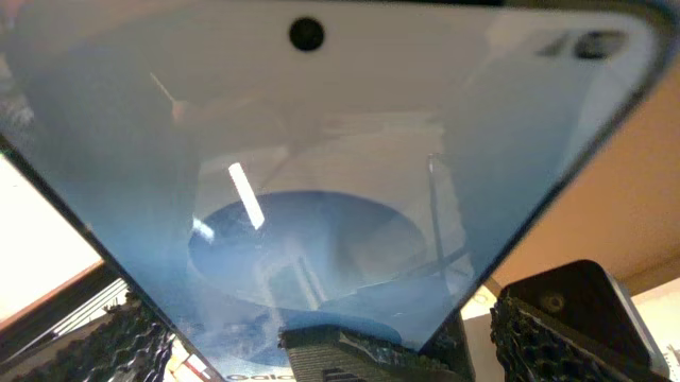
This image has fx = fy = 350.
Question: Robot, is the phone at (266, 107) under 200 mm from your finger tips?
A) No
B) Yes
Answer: B)

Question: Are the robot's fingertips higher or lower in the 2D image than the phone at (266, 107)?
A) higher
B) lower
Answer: B)

